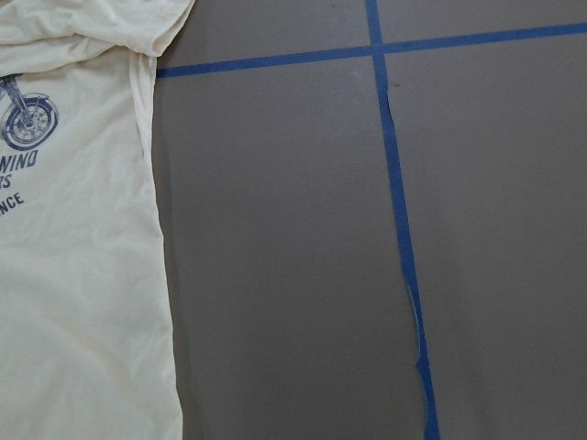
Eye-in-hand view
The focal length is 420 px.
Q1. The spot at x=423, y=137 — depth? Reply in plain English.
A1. Approximately 13.2 inches.

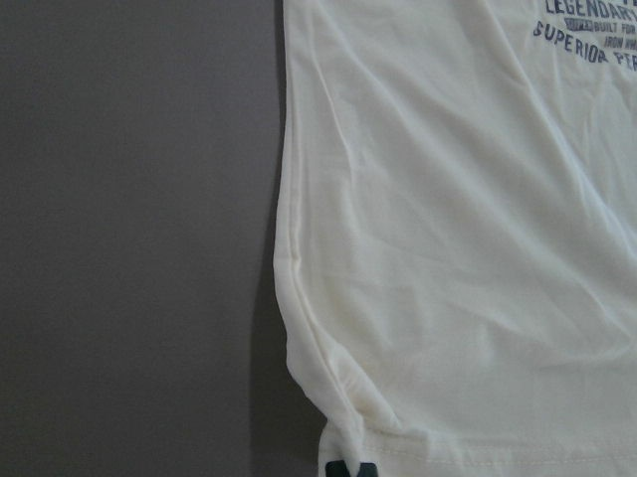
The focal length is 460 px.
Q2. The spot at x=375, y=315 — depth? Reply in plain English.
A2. Approximately 7.7 inches.

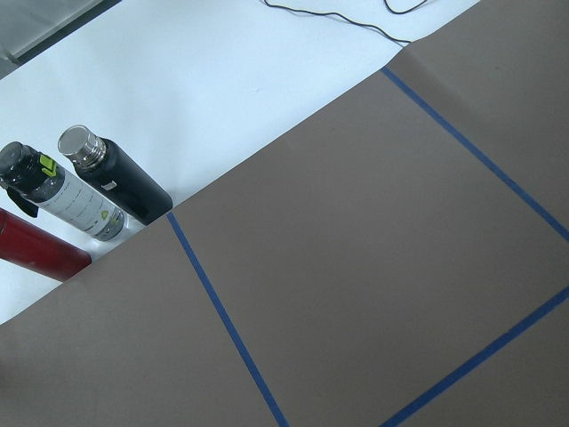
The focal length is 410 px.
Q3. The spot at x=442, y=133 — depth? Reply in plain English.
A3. Approximately 23.0 inches.

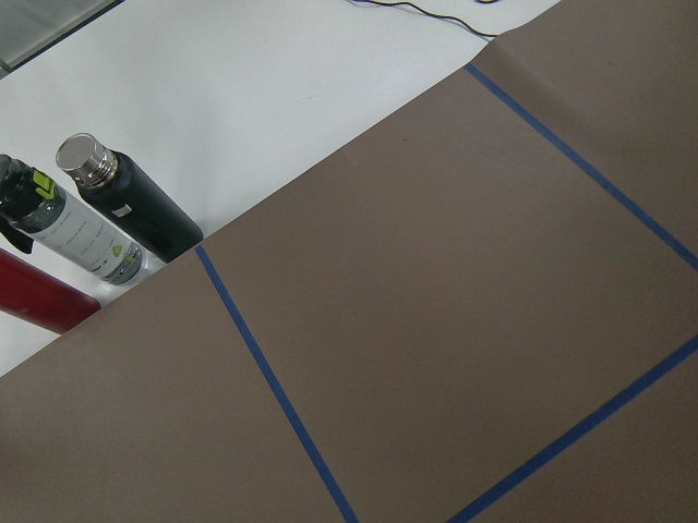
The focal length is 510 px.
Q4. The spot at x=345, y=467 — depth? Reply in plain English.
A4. Approximately 18.7 inches.

